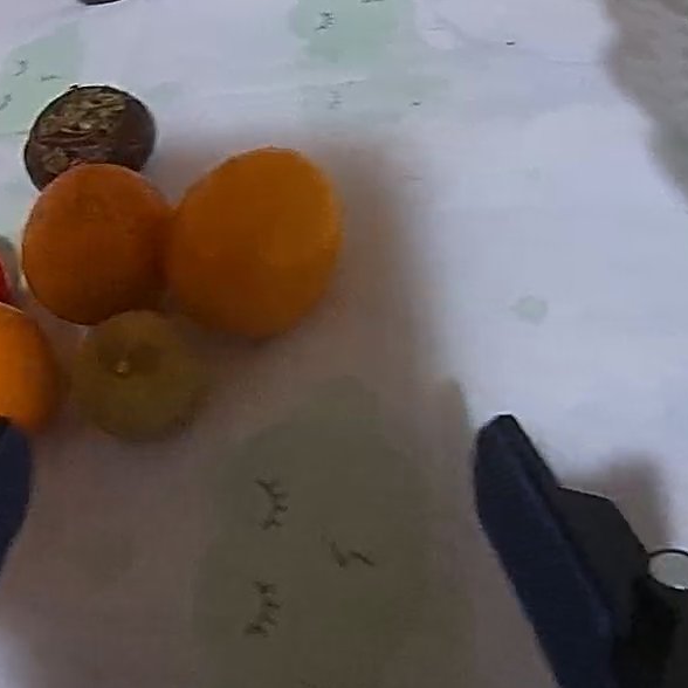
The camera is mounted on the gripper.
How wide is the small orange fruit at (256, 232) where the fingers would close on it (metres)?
roughly 0.036 m
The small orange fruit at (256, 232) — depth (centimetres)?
Around 14.6 cm.
